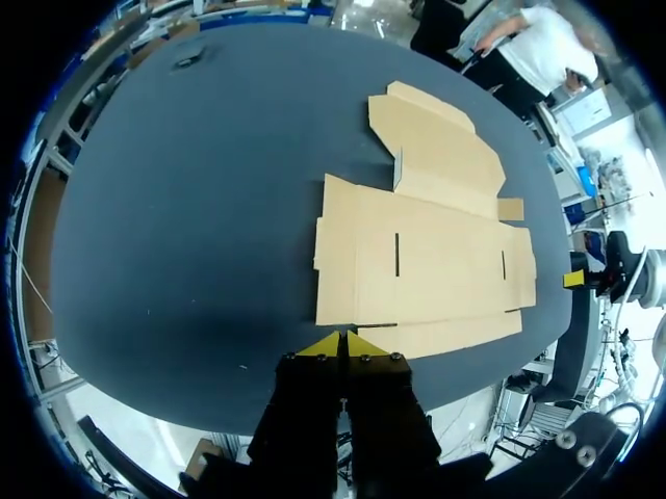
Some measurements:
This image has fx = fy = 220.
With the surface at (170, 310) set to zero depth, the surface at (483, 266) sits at 10 centimetres.
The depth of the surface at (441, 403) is 21 centimetres.
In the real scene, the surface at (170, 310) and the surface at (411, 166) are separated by 31 centimetres, point to point.
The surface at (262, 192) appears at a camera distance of 19 centimetres.
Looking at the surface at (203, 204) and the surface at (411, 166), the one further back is the surface at (411, 166).
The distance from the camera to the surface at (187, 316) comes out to 16 centimetres.
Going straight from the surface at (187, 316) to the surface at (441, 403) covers 30 centimetres.
